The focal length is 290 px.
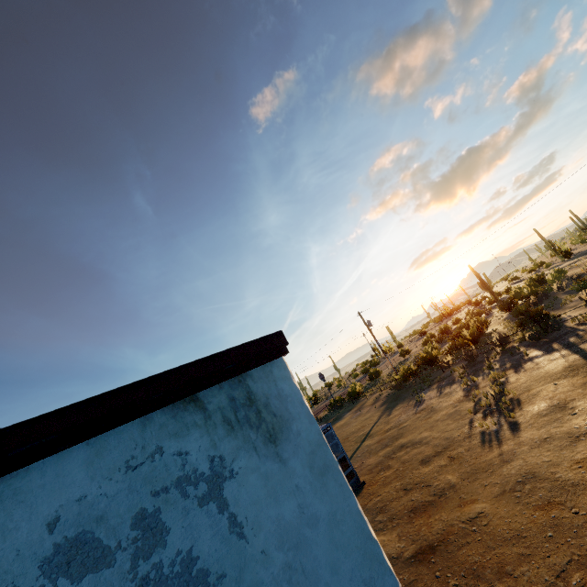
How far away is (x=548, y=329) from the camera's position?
18.4 metres

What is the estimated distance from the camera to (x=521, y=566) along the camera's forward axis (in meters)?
5.20

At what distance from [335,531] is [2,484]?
2.41 metres

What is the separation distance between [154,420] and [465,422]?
14188 millimetres

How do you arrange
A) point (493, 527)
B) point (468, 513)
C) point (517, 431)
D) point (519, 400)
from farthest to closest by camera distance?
point (519, 400), point (517, 431), point (468, 513), point (493, 527)

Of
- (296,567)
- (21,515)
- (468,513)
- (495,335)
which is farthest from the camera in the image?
(495,335)

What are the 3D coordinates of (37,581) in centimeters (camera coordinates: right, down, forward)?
(-143, 161, 164)

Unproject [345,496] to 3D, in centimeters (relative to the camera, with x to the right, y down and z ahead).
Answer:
(48, 188, 271)

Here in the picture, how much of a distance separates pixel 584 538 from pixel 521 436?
15.6 ft

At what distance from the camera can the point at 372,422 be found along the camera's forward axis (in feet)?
70.0

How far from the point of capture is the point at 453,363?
23531 mm

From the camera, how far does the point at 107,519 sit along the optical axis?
1899 millimetres

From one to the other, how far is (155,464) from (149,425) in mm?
285

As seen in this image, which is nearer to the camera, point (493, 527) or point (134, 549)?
point (134, 549)

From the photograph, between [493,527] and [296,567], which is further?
[493,527]

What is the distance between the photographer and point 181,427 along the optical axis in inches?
93.4

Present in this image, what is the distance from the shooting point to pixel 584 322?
16812mm

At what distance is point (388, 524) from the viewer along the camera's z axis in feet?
28.3

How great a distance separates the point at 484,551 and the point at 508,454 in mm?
3794

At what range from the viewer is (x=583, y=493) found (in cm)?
593

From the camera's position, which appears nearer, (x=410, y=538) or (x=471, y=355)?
(x=410, y=538)

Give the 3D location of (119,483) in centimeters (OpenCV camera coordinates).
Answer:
(-119, 131, 202)

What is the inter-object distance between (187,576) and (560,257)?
85423 mm
